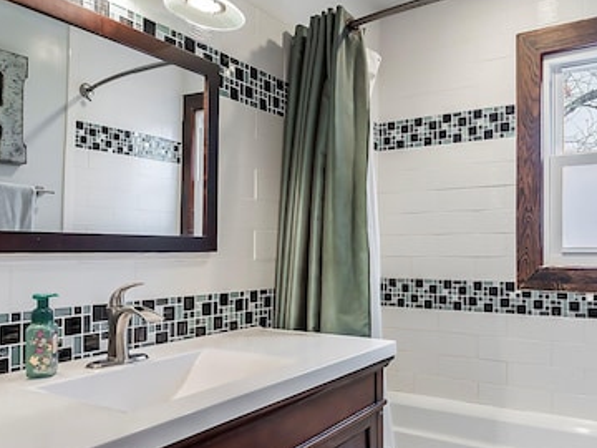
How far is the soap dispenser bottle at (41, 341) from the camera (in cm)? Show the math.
Endpoints: (40, 293), (40, 378)
Real size ≈ 19.4 cm
Apparent size = 378 − 293 = 85 px
Focal length ≈ 540 px
Depth = focal length × real size ÷ apparent size = 540 × 19.4 ÷ 85 = 123.2 cm
